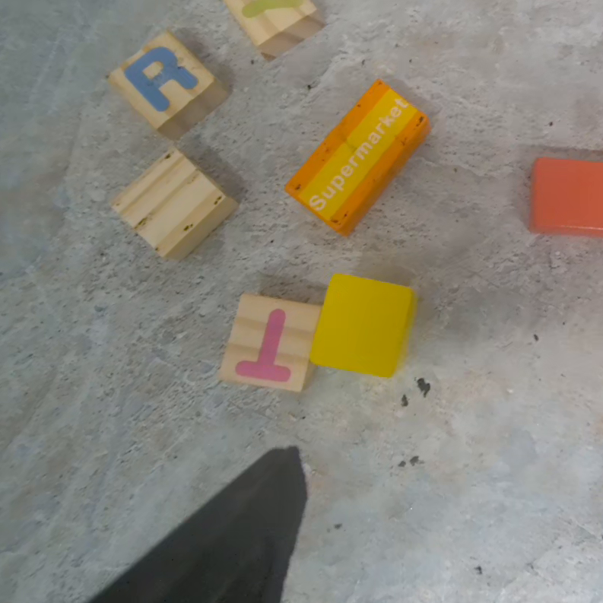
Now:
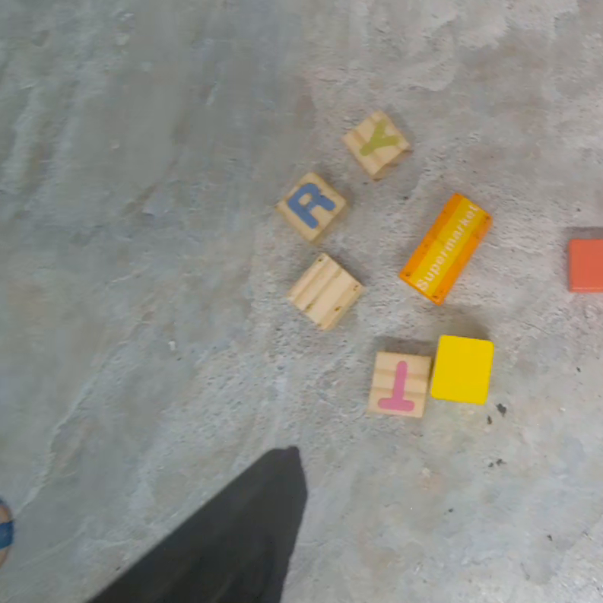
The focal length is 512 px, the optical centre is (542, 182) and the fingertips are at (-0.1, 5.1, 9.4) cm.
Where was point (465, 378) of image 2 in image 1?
[366, 339]
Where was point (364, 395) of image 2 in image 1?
[220, 355]
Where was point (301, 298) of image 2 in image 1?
[132, 209]
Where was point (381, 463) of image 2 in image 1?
[239, 454]
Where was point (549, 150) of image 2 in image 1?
[516, 42]
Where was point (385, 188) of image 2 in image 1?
[281, 70]
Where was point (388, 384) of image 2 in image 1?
[255, 341]
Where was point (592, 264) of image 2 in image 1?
[564, 196]
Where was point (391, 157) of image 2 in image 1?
[288, 24]
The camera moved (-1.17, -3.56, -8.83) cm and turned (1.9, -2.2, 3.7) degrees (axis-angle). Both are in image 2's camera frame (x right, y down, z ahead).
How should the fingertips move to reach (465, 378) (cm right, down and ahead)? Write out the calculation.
Same point in image 1: (366, 339)
Lens distortion: small
Corrected for the turn = (366, 339) rotated by (-1.9, 2.2, -3.7) degrees = (397, 366)
Parallax in x = 397 - 465 = -68 px
Pixels from centre = 397 - 542 = -145 px
Depth = (focal length * move right - pixels from centre * move ahead) / parallax = (512 * (-1.17) - (-145) * (-8.83)) / (-68) = (-599.04 - 1280.35) / (-68) = -1879.39 / (-68) = 27.6 cm
Right of the camera: about -4.2 cm
Down from the camera: about 9.8 cm
Offset = (right, down, depth) - fingertips = (-4.2, 9.8, 27.6) - (-0.1, 5.1, 9.4) = (-4.1, 4.7, 18.2) cm
Between the fingers? no
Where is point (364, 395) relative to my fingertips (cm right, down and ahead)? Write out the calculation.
Same point in image 1: (220, 355)
Lens distortion: small
Corrected for the turn = (220, 355) rotated by (-1.9, 2.2, -3.7) degrees = (255, 390)
Parallax in x = 255 - 364 = -109 px
Pixels from centre = 255 - 542 = -287 px
Depth = (focal length * move right - pixels from centre * move ahead) / parallax = (512 * (-1.17) - (-287) * (-8.83)) / (-109) = (-599.04 - 2534.21) / (-109) = -3133.25 / (-109) = 28.7 cm
Right of the camera: about -9.9 cm
Down from the camera: about 11.1 cm
Offset = (right, down, depth) - fingertips = (-9.9, 11.1, 28.7) - (-0.1, 5.1, 9.4) = (-9.8, 6.0, 19.3) cm
Between the fingers? no
